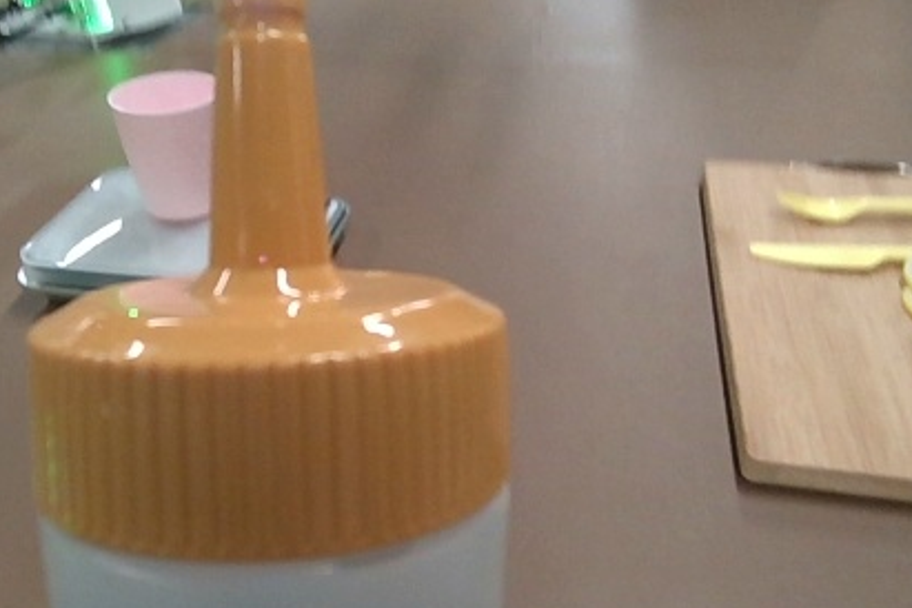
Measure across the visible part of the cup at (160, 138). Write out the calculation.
True size ≈ 10.0 cm
Edge pixels: (160, 72), (160, 218)
Size in the image = 218 − 72 = 146 px
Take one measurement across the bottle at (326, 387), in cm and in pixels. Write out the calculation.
True size ≈ 5.1 cm
Edge pixels: (32, 387), (504, 387)
Size in the image = 504 − 32 = 472 px
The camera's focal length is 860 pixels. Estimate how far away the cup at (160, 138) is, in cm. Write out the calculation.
Depth = focal length × true size ÷ size in the image = 860 × 10.0 ÷ 146 = 58.9 cm
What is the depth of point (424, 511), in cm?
8.8
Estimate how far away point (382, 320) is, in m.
0.088
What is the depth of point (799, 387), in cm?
45.2
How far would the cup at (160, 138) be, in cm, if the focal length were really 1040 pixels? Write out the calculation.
Depth = focal length × true size ÷ size in the image = 1040 × 10.0 ÷ 146 = 71.2 cm
